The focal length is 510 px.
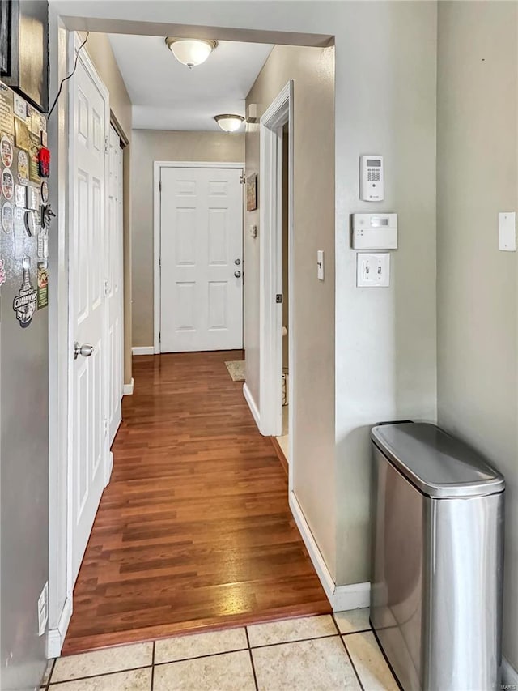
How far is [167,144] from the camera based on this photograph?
575cm

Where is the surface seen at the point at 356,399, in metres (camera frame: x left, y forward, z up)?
(-0.34, 1.79, -0.19)

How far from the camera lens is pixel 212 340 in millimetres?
6125

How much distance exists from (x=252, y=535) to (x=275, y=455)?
35.3 inches

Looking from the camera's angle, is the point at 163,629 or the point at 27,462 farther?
the point at 163,629

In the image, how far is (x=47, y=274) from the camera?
1.56 metres

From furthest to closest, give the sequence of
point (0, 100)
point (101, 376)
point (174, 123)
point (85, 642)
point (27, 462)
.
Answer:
1. point (174, 123)
2. point (101, 376)
3. point (85, 642)
4. point (27, 462)
5. point (0, 100)

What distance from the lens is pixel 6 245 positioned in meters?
1.23

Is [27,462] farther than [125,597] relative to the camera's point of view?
No

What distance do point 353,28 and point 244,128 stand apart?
12.6 feet

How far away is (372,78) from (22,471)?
1.63m

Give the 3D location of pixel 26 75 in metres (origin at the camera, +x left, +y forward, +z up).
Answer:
(0.60, 1.31, 0.69)

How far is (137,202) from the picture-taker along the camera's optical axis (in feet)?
19.0

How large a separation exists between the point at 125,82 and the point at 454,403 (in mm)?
3470

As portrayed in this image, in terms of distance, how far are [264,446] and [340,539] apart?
1.52 meters

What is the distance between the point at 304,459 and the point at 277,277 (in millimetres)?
1392

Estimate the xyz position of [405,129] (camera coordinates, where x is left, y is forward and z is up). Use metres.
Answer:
(-0.50, 1.73, 0.73)

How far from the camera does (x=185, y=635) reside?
1703mm

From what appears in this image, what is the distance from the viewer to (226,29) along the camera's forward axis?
1609mm

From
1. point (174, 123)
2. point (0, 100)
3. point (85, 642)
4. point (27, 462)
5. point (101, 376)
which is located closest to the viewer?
point (0, 100)

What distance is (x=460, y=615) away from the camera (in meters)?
1.35

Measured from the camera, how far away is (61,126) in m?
1.63

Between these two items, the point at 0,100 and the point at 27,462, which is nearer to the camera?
the point at 0,100
